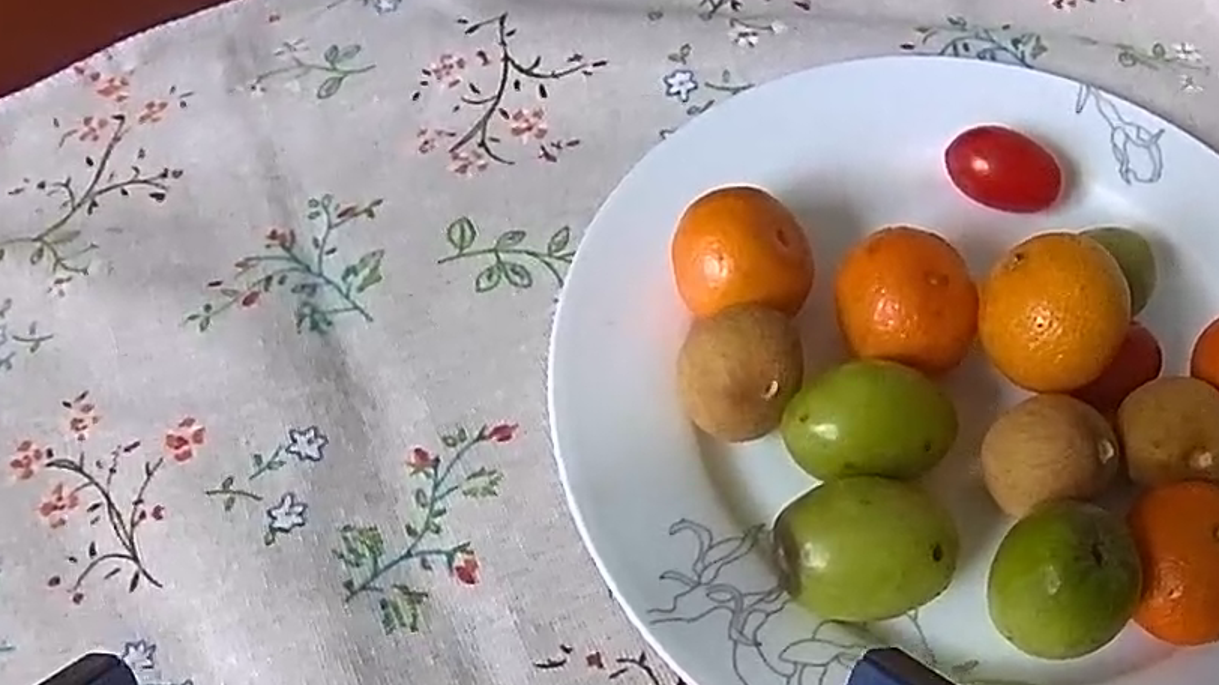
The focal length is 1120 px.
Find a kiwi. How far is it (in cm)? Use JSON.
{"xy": [739, 362], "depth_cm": 22.1}
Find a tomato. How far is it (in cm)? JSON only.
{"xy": [999, 165], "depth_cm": 25.5}
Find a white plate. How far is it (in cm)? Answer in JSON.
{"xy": [673, 511], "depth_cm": 22.3}
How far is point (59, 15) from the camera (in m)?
0.319
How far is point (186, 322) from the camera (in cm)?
27.8
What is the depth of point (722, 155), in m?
0.276
